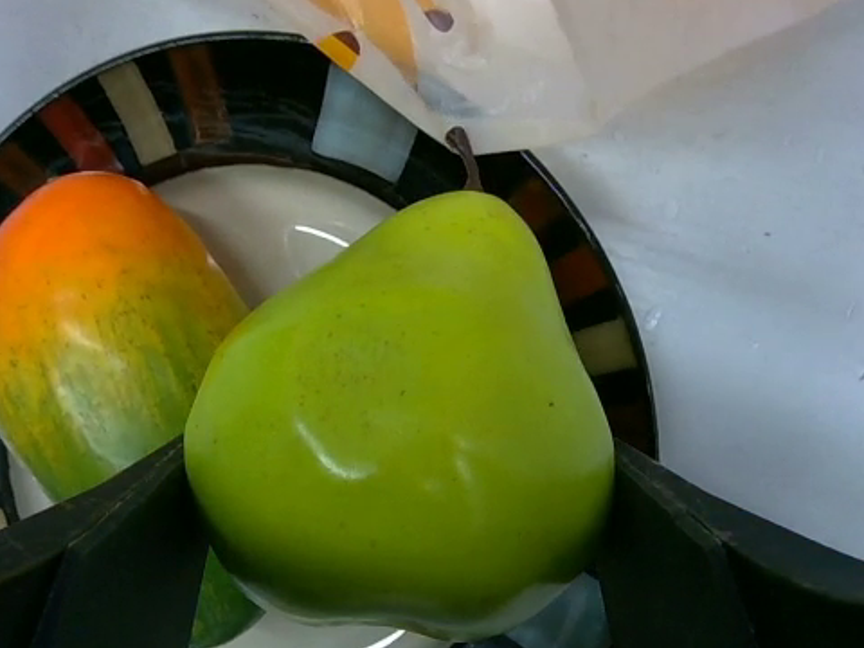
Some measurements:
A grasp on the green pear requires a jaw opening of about 2.6 inches.
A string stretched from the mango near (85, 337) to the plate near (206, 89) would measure 3.0 inches.
